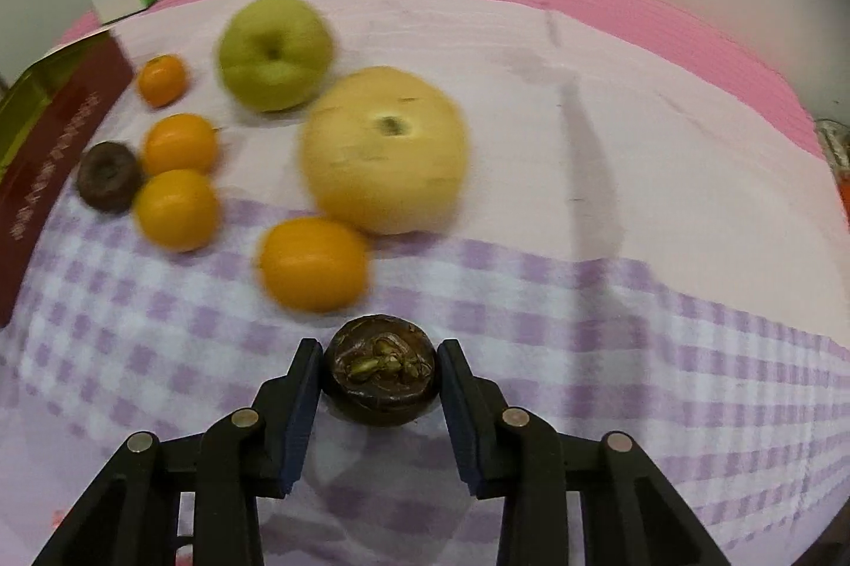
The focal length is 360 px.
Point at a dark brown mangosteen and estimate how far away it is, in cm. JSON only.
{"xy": [379, 370], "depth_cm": 10.4}
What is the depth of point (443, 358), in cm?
10.8
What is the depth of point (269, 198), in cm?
16.1
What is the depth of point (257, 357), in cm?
13.0
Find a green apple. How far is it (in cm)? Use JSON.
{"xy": [276, 51], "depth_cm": 15.1}
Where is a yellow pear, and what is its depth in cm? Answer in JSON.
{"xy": [385, 151], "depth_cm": 11.3}
